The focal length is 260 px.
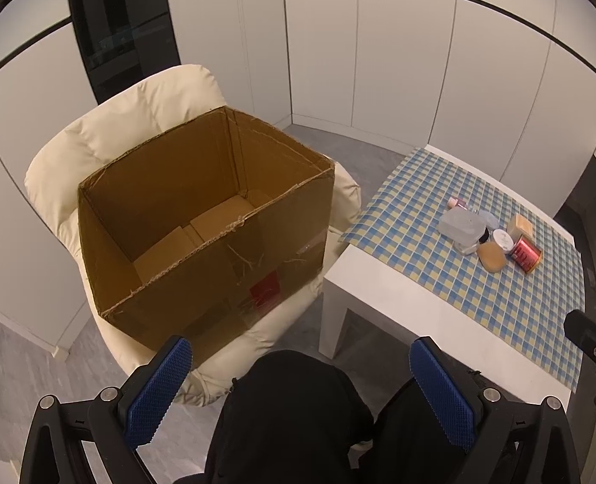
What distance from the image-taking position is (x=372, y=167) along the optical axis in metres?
1.300

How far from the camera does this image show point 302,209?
288 mm

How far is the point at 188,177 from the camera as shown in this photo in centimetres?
44.9

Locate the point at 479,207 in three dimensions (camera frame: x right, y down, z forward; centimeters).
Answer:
(40.8, -8.9, 48.3)

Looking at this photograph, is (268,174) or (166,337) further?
(268,174)

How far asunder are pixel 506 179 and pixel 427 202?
3.452 feet

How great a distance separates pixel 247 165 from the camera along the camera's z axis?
48.0 cm

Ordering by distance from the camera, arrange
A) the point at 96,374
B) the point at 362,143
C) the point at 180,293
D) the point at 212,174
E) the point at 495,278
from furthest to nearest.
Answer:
the point at 362,143 > the point at 96,374 > the point at 212,174 > the point at 495,278 > the point at 180,293

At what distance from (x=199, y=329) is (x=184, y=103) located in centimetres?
49.6

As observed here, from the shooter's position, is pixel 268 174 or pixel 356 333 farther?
pixel 356 333

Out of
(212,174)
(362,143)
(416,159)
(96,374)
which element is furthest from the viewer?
(362,143)

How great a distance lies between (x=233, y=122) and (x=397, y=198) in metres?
0.343

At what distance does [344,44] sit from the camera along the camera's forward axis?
104.7cm

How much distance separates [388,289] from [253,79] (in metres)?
1.261

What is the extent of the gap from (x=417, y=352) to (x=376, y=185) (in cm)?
120.9

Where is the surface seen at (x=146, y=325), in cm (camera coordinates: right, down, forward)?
(-14.7, 7.7, 21.1)

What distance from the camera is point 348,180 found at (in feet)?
1.473

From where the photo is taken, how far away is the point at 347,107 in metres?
1.345

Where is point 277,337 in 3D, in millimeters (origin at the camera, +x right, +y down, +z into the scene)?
(-34, 158, 410)

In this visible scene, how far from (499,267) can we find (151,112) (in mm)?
788

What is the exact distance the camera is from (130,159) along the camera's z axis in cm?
34.3

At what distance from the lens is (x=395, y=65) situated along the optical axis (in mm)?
1001

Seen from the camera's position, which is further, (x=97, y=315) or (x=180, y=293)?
(x=97, y=315)
